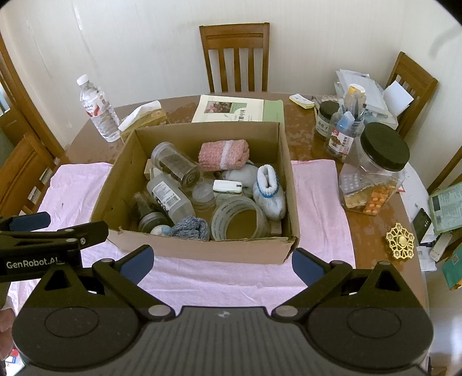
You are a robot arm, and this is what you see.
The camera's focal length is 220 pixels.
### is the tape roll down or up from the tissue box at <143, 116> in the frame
Down.

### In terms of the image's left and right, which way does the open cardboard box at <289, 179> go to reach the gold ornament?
Right.

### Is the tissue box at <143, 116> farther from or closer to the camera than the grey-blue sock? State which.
Farther.

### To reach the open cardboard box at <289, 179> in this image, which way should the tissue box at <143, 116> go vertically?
Down.

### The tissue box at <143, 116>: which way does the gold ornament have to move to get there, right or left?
Left.

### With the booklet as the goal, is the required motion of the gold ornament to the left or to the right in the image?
Left.

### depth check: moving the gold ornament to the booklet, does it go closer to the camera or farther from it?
Farther.

